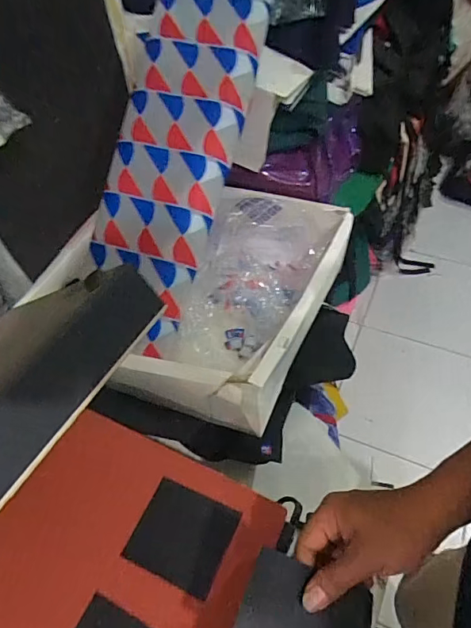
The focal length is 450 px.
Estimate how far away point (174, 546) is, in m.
0.476
